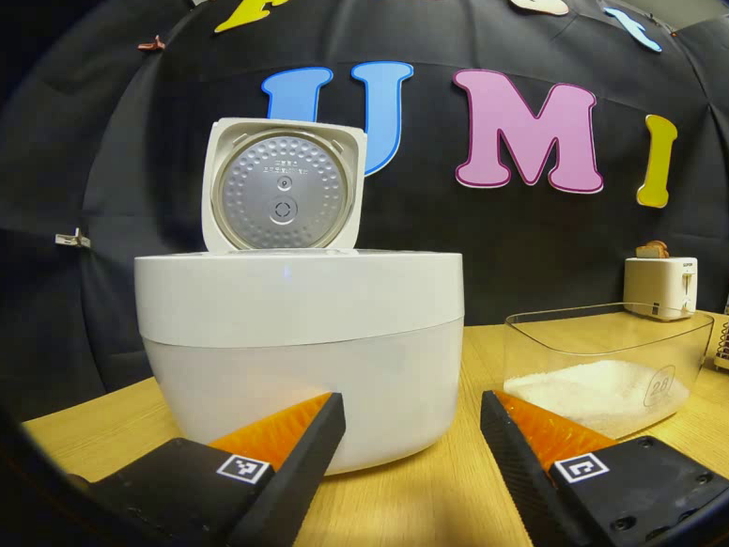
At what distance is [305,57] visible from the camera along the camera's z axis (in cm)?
49.9

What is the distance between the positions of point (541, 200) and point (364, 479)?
0.619m

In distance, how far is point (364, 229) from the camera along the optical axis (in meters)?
0.593

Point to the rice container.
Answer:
(610, 367)

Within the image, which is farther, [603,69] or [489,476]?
[603,69]

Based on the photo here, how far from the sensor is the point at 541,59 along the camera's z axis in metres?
0.430

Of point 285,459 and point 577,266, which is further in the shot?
point 577,266

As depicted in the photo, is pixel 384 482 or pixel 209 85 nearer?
pixel 384 482

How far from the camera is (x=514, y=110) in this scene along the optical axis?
468 millimetres

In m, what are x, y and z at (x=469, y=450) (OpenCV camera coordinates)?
(0.083, 0.178, 0.209)

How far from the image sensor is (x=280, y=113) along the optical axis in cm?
52.7

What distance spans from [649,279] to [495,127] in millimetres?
530

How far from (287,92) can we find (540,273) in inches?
28.19

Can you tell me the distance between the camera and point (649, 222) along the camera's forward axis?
491 mm

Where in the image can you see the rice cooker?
[300,339]

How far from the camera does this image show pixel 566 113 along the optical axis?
0.447m

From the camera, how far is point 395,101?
50.4cm

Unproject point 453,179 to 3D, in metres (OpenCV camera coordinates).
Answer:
(0.169, -0.210, 0.540)

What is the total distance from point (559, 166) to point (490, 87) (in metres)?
0.239
